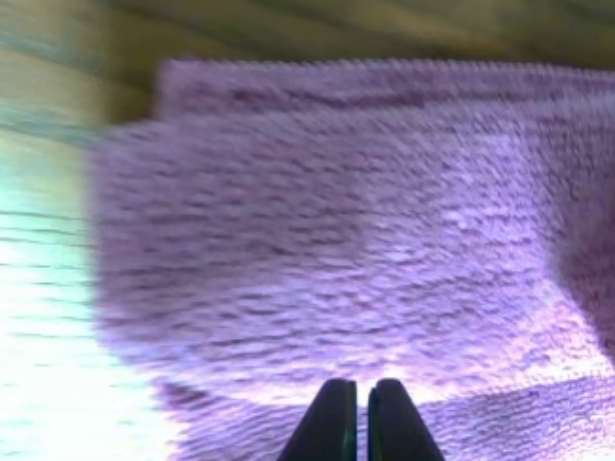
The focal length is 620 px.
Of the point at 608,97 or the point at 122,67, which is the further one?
the point at 608,97

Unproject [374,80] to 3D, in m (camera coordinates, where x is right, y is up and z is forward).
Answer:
(0.015, 0.033, 0.135)

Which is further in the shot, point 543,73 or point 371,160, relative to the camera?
point 543,73

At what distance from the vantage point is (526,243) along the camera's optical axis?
0.454ft

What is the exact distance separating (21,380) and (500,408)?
110mm

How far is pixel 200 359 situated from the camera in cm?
12.4

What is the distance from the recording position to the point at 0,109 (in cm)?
12.3

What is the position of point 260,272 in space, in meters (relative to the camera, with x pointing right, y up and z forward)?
(-0.009, -0.008, 0.123)

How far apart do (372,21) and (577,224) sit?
0.068 meters

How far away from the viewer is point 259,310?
12.5 centimetres

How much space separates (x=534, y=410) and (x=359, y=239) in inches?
2.72

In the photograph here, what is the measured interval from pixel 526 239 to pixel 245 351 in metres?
0.067

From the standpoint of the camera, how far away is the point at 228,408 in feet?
0.430

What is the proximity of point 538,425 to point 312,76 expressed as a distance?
0.104 metres

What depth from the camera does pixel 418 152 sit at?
12.9 centimetres

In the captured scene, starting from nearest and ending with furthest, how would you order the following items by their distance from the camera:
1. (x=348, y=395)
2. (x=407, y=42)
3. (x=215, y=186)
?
(x=348, y=395) < (x=215, y=186) < (x=407, y=42)

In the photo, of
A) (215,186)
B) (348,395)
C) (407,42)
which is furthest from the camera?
(407,42)

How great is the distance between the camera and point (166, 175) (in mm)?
118

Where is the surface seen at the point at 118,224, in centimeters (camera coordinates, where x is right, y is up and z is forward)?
(-3.5, 0.1, 11.7)

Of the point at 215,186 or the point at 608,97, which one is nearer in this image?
the point at 215,186

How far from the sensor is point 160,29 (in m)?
0.125

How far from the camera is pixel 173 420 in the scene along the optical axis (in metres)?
0.130

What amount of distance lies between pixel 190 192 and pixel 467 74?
7.1 centimetres
